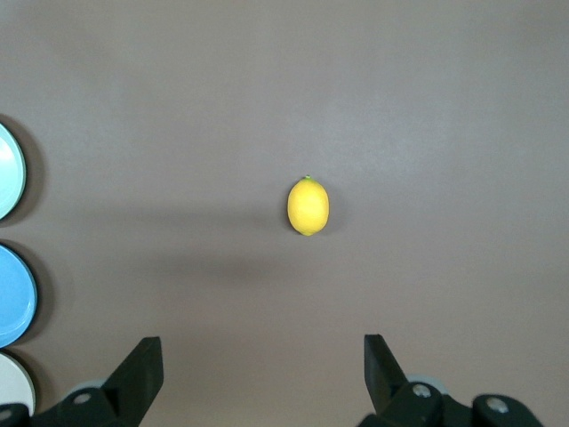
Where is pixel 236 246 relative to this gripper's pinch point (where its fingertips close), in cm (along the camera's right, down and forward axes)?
(-7.3, -0.6, 41.6)

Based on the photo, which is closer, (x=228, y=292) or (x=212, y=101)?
(x=212, y=101)

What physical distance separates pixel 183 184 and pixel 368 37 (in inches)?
14.80

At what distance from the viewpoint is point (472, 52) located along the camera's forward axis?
527mm

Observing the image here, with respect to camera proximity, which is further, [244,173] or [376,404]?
[244,173]

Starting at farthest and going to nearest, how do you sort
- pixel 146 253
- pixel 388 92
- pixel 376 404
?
pixel 146 253 > pixel 388 92 > pixel 376 404

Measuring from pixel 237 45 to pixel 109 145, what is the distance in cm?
26.7

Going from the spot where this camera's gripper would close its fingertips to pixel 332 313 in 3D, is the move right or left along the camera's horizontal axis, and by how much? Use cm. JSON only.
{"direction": "right", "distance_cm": 9.0}

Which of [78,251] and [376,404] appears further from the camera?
[78,251]

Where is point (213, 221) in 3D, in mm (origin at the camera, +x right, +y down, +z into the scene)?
(-122, 12, 577)

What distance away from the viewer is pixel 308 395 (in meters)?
0.60

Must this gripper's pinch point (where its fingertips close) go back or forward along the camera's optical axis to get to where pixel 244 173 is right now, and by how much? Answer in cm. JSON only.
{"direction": "forward", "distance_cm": 40.1}

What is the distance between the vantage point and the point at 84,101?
56.3 centimetres

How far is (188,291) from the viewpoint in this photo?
1.945 ft

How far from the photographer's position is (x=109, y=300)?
0.60 meters

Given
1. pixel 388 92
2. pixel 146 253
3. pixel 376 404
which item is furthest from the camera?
pixel 146 253

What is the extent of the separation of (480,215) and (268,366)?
43.9cm

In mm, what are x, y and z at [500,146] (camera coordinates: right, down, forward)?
(339, -109, 541)

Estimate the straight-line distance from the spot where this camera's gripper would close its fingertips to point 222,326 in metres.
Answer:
0.47

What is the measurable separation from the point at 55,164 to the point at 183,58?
0.28 meters

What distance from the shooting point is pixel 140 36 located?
1.793 ft

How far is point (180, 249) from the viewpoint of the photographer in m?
0.58

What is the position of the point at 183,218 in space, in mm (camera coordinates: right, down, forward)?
(-173, 6, 578)

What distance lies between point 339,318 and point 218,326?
210mm

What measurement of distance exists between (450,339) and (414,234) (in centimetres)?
19.3

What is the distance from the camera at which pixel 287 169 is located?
1.841ft

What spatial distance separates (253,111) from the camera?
55.2 cm
